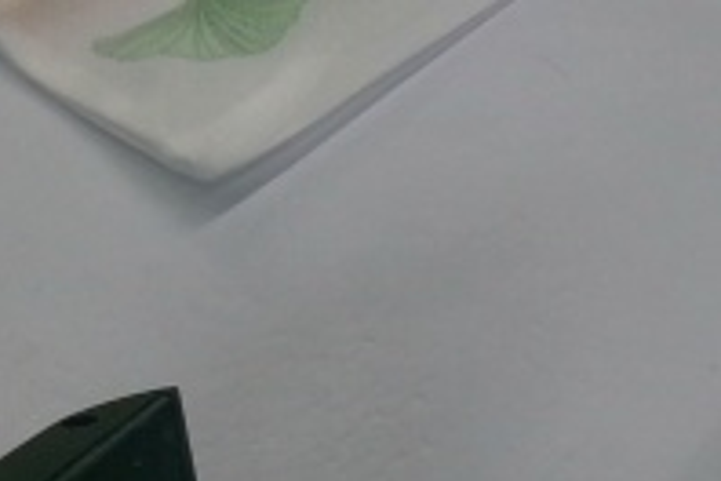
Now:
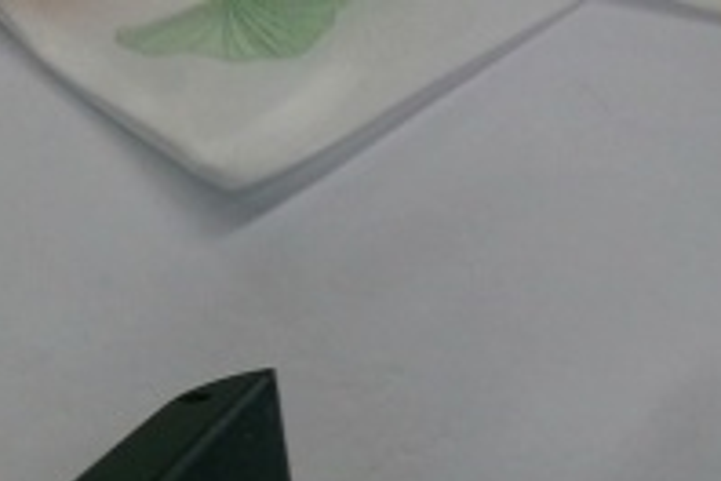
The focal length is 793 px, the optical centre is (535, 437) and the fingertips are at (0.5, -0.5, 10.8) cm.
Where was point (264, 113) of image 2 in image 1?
[234, 105]
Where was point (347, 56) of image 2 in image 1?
[313, 47]
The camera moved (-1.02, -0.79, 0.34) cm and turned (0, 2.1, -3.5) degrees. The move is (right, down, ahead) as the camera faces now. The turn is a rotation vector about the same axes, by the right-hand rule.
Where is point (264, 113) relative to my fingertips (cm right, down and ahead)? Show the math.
Match in image 1: (234, 105)
Lens distortion: small
Without the rotation = (234, 105) rotated by (0, -2.1, 3.5) degrees = (222, 81)
Parallax in x = 222 − 264 = -42 px
Pixels from centre = 222 − 535 = -313 px
Depth = (focal length × move right − pixels from centre × move ahead) ÷ parallax = (793 × (-1.02) − (-313) × 0.34) ÷ (-42) = (-808.86 − (-106.42)) ÷ (-42) = -702.44 ÷ (-42) = 16.7 cm
Right of the camera = (x − centre x) × depth ÷ focal length = (264 − 535) × 16.7 ÷ 793 = -5.7 cm
Down from the camera = (y − centre y) × depth ÷ focal length = (113 − 437) × 16.7 ÷ 793 = -6.8 cm
Offset = (right, down, depth) − fingertips = (-5.7, -6.8, 16.7) − (0.5, -0.5, 10.8) = (-6.2, -6.3, 5.9) cm
Between the fingers? no
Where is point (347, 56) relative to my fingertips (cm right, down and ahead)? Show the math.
Match in image 1: (313, 47)
Lens distortion: small
Without the rotation = (313, 47) rotated by (0, -2.1, 3.5) degrees = (306, 29)
Parallax in x = 306 − 347 = -41 px
Pixels from centre = 306 − 535 = -229 px
Depth = (focal length × move right − pixels from centre × move ahead) ÷ parallax = (793 × (-1.02) − (-229) × 0.34) ÷ (-41) = (-808.86 − (-77.86)) ÷ (-41) = -731 ÷ (-41) = 17.8 cm
Right of the camera = (x − centre x) × depth ÷ focal length = (347 − 535) × 17.8 ÷ 793 = -4.2 cm
Down from the camera = (y − centre y) × depth ÷ focal length = (56 − 437) × 17.8 ÷ 793 = -8.6 cm
Offset = (right, down, depth) − fingertips = (-4.2, -8.6, 17.8) − (0.5, -0.5, 10.8) = (-4.7, -8.1, 7.0) cm
Between the fingers? no
